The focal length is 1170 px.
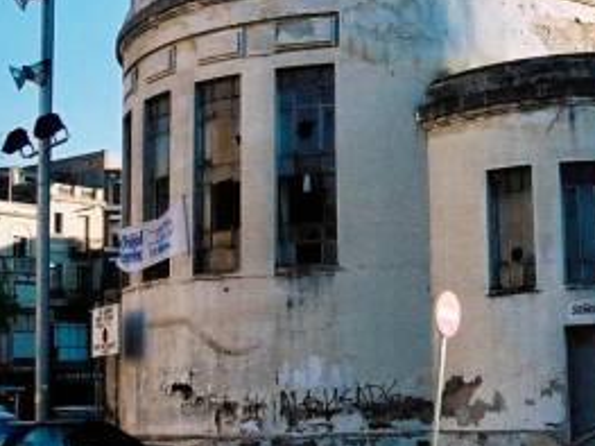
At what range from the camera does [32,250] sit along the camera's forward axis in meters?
67.4

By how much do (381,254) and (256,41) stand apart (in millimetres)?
4961

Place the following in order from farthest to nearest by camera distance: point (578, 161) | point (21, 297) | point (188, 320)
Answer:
point (21, 297)
point (188, 320)
point (578, 161)

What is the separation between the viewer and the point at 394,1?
22979 mm

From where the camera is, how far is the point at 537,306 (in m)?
19.9

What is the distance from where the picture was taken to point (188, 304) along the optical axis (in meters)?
24.0

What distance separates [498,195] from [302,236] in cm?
414

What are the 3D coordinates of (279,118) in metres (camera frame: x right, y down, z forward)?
(-0.31, -2.05, 23.70)

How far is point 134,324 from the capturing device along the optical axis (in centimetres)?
2565

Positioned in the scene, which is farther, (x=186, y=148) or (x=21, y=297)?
(x=21, y=297)

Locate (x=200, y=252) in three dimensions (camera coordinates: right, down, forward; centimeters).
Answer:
(-191, 61, 2435)

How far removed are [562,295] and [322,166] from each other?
5823 mm

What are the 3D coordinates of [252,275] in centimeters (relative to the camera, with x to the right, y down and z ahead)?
(-84, 102, 2318)

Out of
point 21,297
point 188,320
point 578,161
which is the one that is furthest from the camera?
point 21,297

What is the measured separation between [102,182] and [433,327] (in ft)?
167

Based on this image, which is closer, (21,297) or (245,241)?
(245,241)

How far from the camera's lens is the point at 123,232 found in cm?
2580

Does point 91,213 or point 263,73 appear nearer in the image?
point 263,73

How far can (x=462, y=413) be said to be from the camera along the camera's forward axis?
67.6ft

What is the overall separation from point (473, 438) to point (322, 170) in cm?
621

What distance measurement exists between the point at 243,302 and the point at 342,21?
18.9 ft

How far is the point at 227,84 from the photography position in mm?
24450

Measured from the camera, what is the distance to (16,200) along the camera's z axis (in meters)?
68.8
